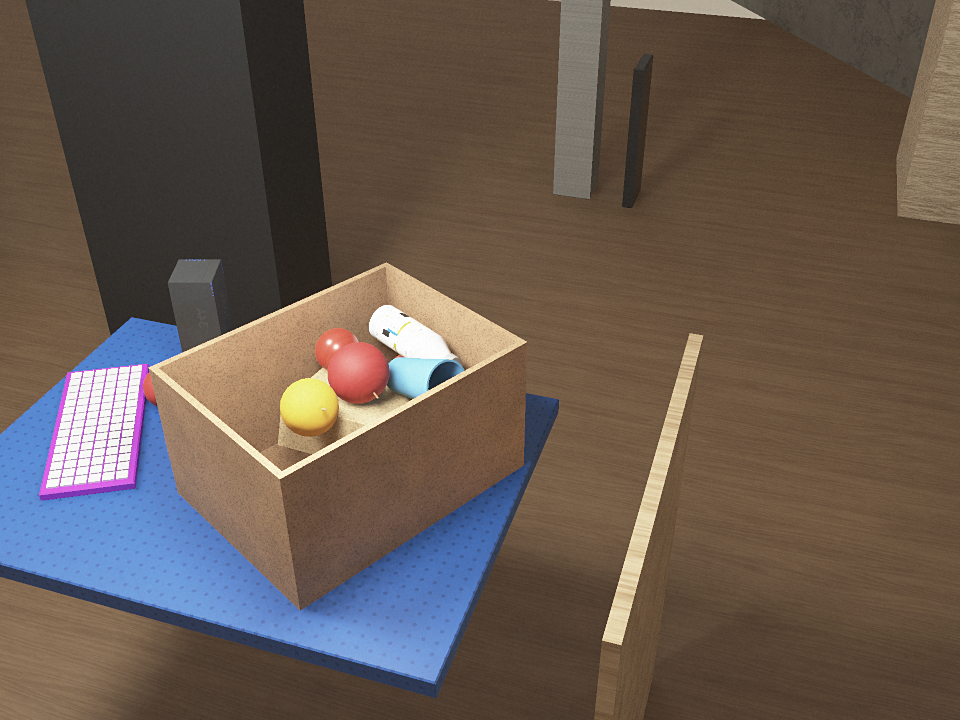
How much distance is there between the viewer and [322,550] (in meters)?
1.254

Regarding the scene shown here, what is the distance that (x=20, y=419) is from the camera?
1.592m

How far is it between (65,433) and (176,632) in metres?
0.661

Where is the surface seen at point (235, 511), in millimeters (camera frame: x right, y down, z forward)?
(-313, 194, 1302)

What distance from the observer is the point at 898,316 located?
9.784 feet

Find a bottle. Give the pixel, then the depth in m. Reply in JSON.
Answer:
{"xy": [408, 335], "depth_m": 1.463}

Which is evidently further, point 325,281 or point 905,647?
point 325,281

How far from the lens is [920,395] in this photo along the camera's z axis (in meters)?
2.668

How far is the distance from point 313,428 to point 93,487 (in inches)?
15.11

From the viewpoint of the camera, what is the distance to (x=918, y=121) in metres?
3.399

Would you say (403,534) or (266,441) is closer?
(403,534)

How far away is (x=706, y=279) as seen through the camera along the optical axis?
3.160m

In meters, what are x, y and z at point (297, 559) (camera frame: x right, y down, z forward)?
(-0.221, 0.241, 1.228)

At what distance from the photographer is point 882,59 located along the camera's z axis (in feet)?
14.909

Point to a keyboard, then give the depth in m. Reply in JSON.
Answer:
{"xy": [97, 433], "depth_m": 1.539}

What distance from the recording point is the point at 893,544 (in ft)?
7.306

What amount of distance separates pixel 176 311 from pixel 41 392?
1.326 metres

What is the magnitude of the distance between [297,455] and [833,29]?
4.218 m

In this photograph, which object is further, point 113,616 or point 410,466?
point 113,616
